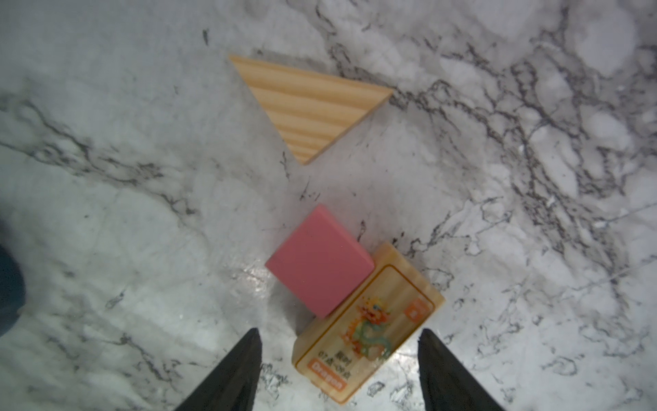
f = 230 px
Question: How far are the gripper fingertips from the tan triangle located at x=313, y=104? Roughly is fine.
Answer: The fingertips are 0.09 metres from the tan triangle located at x=313, y=104.

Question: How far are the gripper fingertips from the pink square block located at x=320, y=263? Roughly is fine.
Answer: The fingertips are 0.03 metres from the pink square block located at x=320, y=263.

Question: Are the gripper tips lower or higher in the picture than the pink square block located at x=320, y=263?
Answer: The gripper tips are lower in the picture.

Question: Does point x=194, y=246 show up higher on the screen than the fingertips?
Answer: Yes.

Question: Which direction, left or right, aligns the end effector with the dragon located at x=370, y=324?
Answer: The answer is right.

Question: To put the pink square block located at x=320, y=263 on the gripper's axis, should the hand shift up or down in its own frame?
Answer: In the gripper's own frame, pointing straight at the pink square block located at x=320, y=263 requires the gripper to move up.

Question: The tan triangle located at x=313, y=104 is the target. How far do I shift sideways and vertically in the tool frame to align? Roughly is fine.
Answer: Aligning the claw with the tan triangle located at x=313, y=104 in the gripper's frame takes 0.01 metres to the left and 0.08 metres up.

